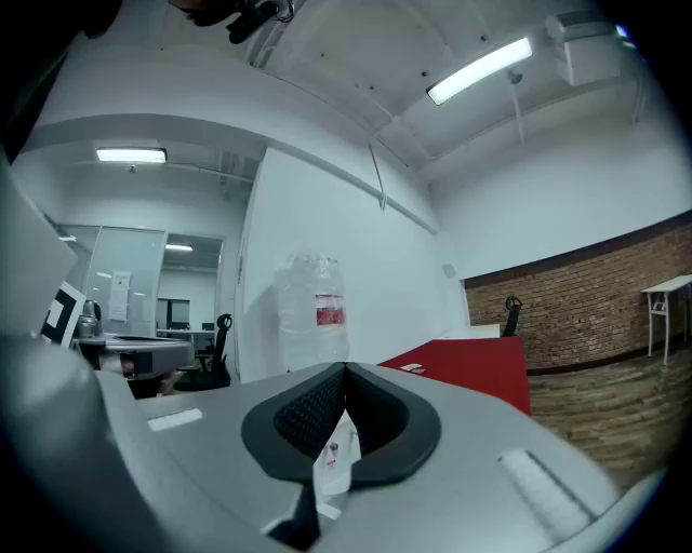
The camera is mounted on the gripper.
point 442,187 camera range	2.11m
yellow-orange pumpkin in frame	no
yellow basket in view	no
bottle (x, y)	314,308
